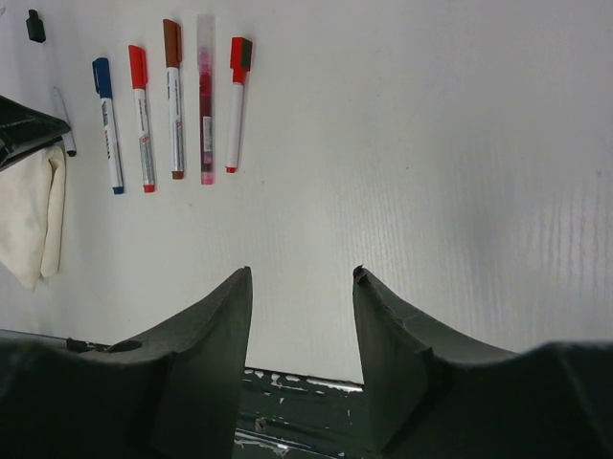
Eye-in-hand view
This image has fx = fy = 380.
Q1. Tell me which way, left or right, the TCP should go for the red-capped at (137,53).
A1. Should be left.

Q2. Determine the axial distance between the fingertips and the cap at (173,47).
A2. 9.9 in along the approach axis.

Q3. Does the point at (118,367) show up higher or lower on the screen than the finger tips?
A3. In the image, the point at (118,367) appears lower than the finger tips.

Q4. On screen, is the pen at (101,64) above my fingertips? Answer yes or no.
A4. Yes.

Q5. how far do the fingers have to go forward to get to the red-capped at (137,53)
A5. 10.7 in or so.

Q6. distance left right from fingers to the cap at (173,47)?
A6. Best guess: 4.5 in to the left.

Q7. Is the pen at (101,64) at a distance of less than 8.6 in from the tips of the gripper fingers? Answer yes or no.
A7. no

